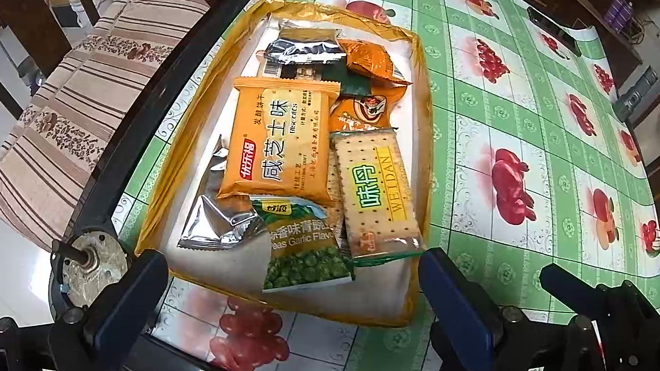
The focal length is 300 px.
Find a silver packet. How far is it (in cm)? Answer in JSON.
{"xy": [219, 223], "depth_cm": 20.1}
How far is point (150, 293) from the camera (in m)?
0.087
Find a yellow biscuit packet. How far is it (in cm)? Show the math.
Location: (278, 144)
Edges: (231, 135), (328, 143)
Size in the image = √((328 − 231)² + (143 − 135)²) = 97 px
Physical size ≈ 6.8 cm
Distance from the camera = focal length × physical size ÷ size in the image = 300 × 6.8 ÷ 97 = 21.0 cm
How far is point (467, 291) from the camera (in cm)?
7.5
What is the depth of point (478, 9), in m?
0.418
